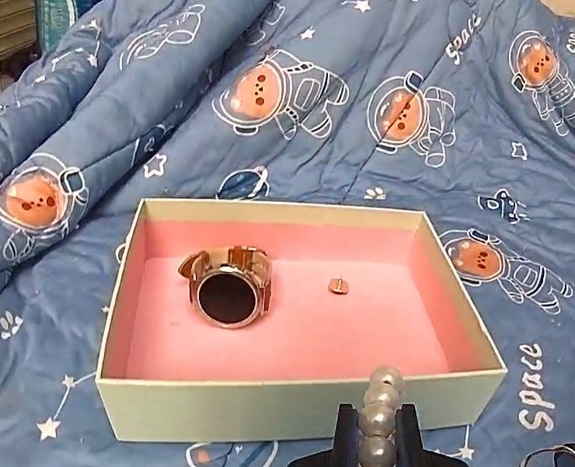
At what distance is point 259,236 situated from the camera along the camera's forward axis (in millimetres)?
331

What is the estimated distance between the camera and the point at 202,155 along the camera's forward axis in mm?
382

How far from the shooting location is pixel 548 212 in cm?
45.3

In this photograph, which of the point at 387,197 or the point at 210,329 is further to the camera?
the point at 387,197

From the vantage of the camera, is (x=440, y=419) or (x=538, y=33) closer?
(x=440, y=419)

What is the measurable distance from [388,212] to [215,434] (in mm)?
191

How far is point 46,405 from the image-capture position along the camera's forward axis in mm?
218

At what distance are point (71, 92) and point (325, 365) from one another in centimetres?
31.0

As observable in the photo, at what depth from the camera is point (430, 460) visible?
86 millimetres

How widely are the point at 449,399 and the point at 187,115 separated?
0.307 meters

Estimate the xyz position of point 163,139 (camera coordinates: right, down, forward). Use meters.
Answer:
(-0.105, -0.080, 0.389)

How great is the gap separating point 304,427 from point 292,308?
0.099m

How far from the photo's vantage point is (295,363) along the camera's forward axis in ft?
0.883

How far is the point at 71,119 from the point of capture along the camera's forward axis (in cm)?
32.8

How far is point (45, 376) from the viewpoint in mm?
233

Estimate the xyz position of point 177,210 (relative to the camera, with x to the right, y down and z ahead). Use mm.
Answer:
(-73, -16, 313)

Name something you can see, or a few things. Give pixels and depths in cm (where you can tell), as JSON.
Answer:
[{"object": "pale green box", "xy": [297, 412], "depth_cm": 21.1}, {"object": "rose-gold watch", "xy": [228, 295], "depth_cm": 27.7}, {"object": "small stud", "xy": [338, 285], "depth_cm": 32.4}, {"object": "pearl bracelet", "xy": [379, 454]}]

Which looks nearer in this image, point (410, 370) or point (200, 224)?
point (410, 370)
